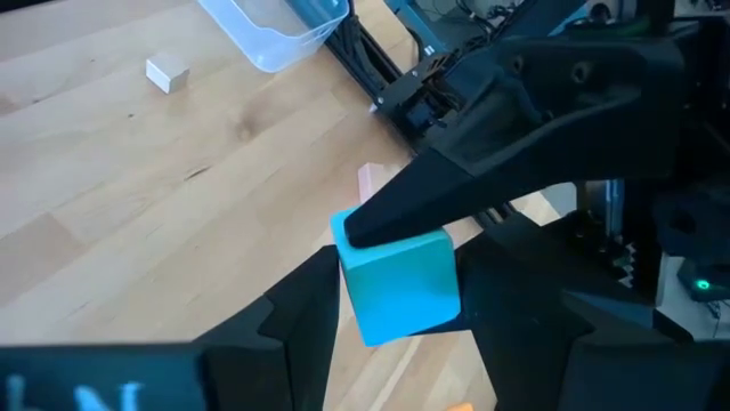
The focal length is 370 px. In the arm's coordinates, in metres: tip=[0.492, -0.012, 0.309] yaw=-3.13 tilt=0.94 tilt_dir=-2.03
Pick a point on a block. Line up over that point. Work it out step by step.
Block: pixel (398, 284)
Going straight down, the gripper lands at: (400, 267)
Gap right in the image ≈ -0.002 m
Gap up in the image ≈ -0.006 m
Image right, in the arm's axes = (cos(yaw), sin(yaw)) = (cos(-3.13), sin(-3.13)) = (-1.000, -0.012)
Image up, in the arm's axes = (-sin(yaw), cos(yaw)) = (0.012, -1.000)
Move = gap right * image right + gap up * image up = -0.002 * (-1.000, -0.012) + (-0.006) * (0.012, -1.000) = (0.002, 0.006) m
Goal = tip + move = (0.492, -0.012) + (0.002, 0.006) = (0.494, -0.006) m
Length of the move = sqrt(0.002^2 + 0.006^2) = 0.006 m
Already lined up (within 0.02 m)? 0.006 < 0.02, so yes
